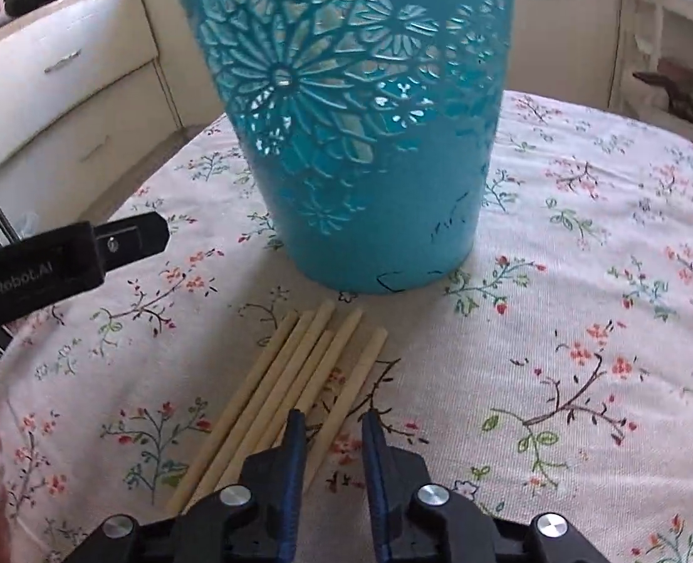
### what's the real distance the spot at <632, 488> to the spot at <584, 340>
~6.6 cm

### The spot at <562, 307> farther than the spot at <610, 398> by?
~3.3 cm

### Which of the spot at <632, 488> and the spot at <465, 235> is the camera farther from?
the spot at <465, 235>

